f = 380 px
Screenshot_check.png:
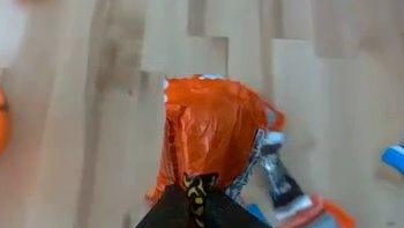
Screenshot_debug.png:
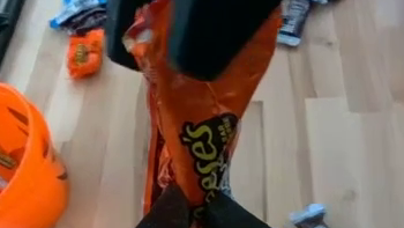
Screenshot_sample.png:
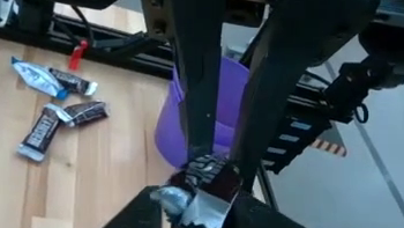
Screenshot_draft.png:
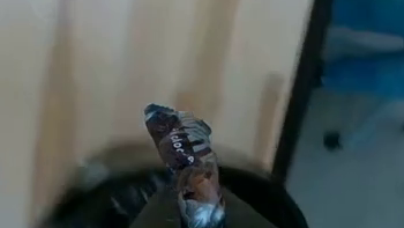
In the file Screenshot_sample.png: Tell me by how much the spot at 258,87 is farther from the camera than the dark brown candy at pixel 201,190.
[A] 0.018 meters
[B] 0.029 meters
[B]

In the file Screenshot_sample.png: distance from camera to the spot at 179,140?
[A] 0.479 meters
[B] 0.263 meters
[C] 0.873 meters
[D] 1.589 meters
[A]

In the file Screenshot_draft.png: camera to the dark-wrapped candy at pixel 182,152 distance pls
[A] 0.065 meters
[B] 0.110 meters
[B]

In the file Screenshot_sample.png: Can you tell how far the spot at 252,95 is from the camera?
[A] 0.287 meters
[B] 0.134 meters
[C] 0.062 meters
[B]

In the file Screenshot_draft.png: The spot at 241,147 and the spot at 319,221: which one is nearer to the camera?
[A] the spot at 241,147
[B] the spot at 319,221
[A]

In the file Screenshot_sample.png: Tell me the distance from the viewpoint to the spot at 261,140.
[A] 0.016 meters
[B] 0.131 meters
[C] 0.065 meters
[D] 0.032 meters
[B]

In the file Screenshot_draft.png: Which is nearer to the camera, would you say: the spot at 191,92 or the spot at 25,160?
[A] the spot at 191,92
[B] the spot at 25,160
[B]

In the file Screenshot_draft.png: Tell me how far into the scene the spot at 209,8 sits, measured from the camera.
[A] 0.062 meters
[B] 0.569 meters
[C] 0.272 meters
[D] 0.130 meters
[C]

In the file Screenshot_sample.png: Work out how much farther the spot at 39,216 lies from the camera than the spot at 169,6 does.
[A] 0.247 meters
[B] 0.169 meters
[A]

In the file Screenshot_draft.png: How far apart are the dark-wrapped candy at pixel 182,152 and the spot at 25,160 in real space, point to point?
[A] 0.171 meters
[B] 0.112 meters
[A]

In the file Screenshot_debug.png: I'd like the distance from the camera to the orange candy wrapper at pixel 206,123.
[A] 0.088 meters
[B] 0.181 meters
[A]

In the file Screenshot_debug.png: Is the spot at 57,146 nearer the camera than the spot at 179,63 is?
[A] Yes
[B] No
[B]

